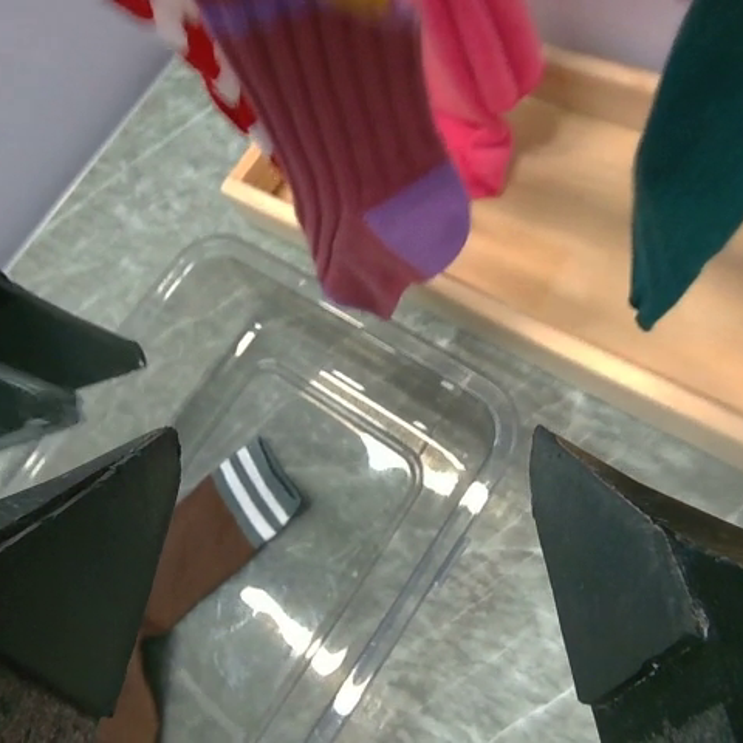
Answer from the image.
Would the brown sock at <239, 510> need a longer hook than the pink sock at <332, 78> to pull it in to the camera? yes
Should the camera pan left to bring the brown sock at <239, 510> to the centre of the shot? yes
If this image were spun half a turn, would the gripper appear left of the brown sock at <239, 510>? yes
